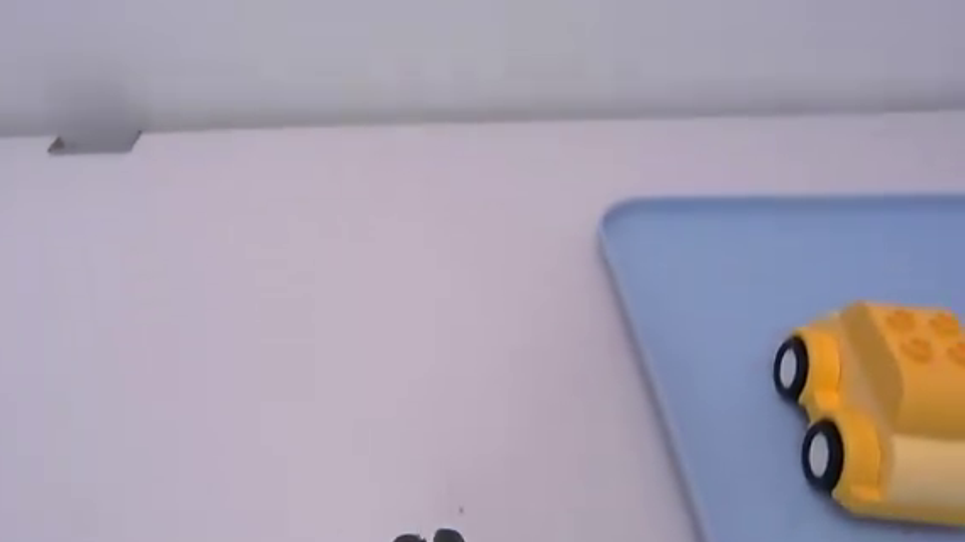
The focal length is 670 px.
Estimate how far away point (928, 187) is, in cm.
44.2
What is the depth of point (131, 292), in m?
0.37
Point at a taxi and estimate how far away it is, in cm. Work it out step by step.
Pixel: (898, 405)
Endpoints: (869, 304), (869, 517)
Size in the image = 517 - 304 = 213 px
Actual size ≈ 8.4 cm
Depth = focal length · actual size / size in the image = 670 · 8.4 / 213 = 26.4 cm
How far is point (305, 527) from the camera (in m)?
0.26
